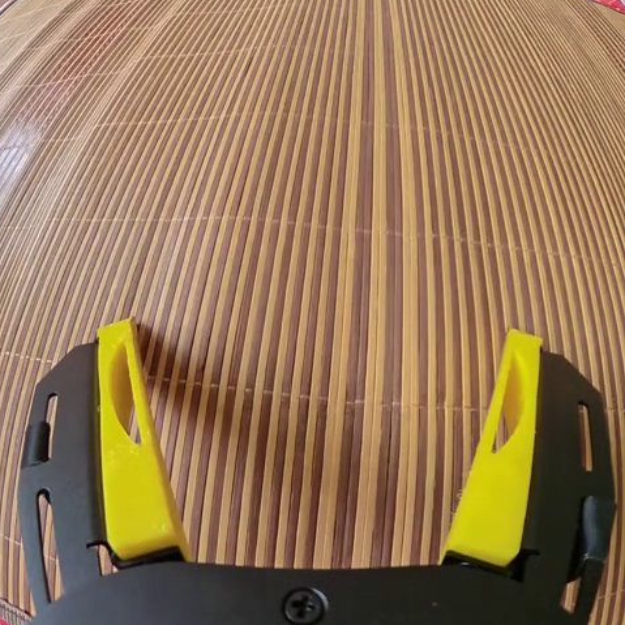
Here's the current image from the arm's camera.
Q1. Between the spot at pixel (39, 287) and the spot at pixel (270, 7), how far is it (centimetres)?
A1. About 33.3 centimetres.

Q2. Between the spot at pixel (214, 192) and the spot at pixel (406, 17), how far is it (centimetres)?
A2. About 27.9 centimetres.

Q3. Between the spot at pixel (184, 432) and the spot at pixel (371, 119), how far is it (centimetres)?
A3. About 21.2 centimetres.

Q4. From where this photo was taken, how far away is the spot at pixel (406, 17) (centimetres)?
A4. About 28.6 centimetres.

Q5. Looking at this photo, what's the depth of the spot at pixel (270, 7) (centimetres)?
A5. About 29.5 centimetres.

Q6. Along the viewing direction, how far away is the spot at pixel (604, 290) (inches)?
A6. About 6.8 inches.

